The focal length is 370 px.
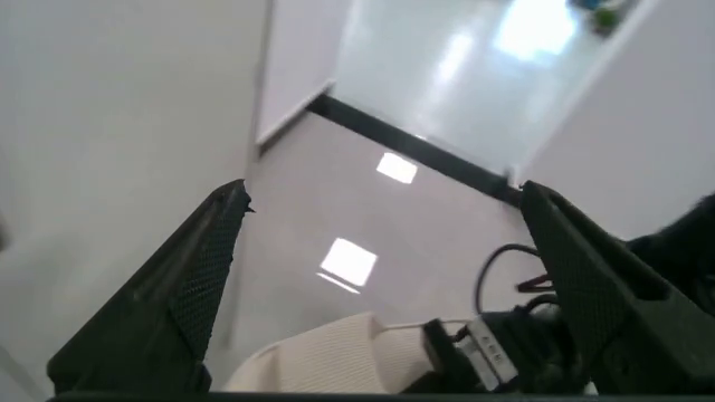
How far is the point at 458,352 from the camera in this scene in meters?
0.275

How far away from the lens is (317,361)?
0.933 feet

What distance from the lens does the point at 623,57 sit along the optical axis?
0.859m

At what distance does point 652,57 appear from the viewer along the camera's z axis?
836 mm

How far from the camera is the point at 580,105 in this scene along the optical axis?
0.954 metres

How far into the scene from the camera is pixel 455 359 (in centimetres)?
27.3
